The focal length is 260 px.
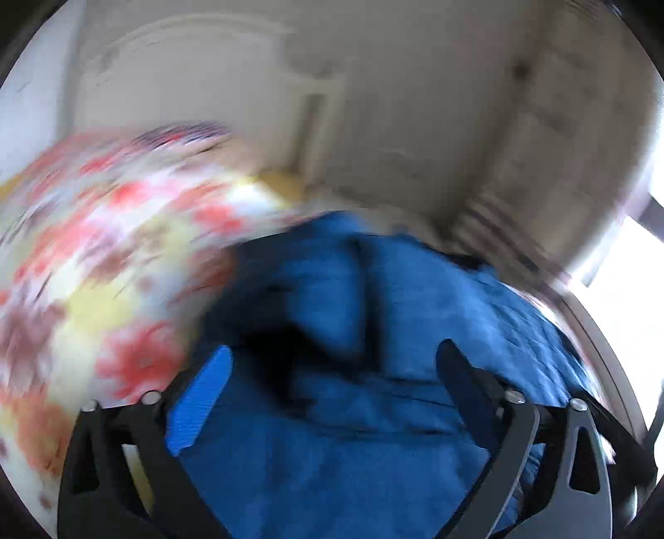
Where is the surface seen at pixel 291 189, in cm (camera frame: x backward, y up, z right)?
(-91.1, 31.8, -15.2)

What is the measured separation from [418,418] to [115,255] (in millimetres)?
289

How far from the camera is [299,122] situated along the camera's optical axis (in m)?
0.900

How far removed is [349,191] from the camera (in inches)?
42.52

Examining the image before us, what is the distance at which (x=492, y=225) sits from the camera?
0.804 metres

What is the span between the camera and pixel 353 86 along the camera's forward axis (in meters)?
0.815

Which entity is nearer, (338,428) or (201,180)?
(338,428)

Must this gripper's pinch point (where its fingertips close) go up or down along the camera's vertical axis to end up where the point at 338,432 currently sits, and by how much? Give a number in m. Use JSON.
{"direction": "down", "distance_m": 0.060}

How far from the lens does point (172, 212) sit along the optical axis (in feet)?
0.855

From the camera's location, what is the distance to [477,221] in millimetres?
846

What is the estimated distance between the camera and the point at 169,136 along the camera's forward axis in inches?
24.38

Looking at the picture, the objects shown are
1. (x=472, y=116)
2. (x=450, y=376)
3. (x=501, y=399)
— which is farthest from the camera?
(x=472, y=116)

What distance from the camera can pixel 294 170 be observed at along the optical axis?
3.352ft

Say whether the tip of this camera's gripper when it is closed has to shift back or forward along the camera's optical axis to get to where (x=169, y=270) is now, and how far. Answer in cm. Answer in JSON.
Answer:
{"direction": "forward", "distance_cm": 9.0}

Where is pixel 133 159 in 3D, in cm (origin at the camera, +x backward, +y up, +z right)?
(-27.1, 17.6, -30.5)

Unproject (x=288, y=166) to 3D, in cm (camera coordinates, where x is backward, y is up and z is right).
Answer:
(-101.2, 46.0, -18.7)

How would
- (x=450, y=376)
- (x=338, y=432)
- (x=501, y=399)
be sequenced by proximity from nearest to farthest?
(x=501, y=399) → (x=450, y=376) → (x=338, y=432)

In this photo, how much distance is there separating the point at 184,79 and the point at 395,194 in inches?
44.12

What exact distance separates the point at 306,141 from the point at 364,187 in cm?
32.5

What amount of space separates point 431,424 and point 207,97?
1238 millimetres

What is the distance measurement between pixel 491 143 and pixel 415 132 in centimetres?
38.0

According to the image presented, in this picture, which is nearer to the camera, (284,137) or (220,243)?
(220,243)

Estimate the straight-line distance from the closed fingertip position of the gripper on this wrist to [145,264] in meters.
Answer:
0.201

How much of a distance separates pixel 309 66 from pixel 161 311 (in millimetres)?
1040

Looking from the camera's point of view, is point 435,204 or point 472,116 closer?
point 472,116

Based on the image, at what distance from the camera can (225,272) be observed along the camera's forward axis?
0.855 feet

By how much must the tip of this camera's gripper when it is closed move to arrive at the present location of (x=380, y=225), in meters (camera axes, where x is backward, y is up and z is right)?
(-0.752, 0.206, 0.171)
